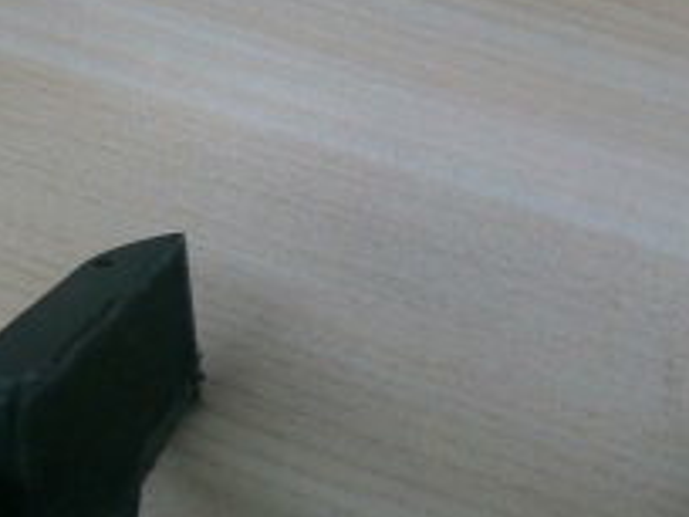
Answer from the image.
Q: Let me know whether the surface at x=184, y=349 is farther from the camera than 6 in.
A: No
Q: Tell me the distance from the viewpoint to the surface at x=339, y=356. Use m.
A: 0.105 m
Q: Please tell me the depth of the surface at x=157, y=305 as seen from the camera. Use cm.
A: 7.8 cm
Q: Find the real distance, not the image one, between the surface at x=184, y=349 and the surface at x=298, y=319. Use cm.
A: 2.5 cm
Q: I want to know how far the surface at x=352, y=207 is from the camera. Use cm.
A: 11.5 cm
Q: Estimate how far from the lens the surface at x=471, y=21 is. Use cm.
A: 12.9 cm
